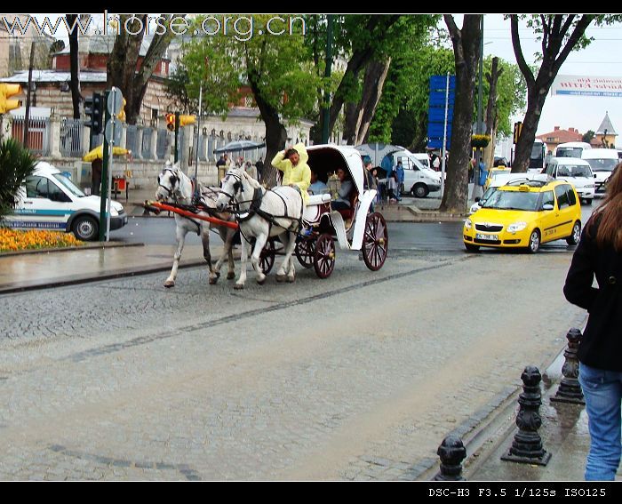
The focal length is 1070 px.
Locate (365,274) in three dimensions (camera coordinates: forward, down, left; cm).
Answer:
(1881, 39, -96)

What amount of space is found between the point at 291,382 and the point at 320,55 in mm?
30109

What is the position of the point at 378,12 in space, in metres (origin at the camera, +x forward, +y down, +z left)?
(34.38, -7.69, -2.15)

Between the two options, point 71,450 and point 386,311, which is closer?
point 71,450

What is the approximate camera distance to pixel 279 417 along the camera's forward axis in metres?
8.00

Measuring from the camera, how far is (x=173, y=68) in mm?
79250

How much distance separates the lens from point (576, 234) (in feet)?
88.9

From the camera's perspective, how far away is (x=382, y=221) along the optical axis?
19.5m

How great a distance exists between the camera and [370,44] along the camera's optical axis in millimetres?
35750

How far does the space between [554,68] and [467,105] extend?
18.6 feet

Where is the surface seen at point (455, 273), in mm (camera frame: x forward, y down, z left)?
(19656, 391, -2645)

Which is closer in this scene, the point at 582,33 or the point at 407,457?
the point at 407,457

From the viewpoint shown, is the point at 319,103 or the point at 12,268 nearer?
the point at 12,268

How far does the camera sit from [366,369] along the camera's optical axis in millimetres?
10055

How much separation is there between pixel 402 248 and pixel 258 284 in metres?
8.96

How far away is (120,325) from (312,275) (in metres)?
6.48

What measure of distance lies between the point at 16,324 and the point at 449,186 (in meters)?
26.7

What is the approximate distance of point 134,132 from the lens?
47.1m

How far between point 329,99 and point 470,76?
16.2 feet

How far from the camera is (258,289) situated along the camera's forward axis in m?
16.0

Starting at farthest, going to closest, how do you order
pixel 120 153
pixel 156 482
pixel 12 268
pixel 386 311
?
1. pixel 120 153
2. pixel 12 268
3. pixel 386 311
4. pixel 156 482

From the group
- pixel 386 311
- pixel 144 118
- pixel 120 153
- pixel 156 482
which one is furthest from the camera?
pixel 144 118

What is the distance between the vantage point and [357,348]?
11.1m
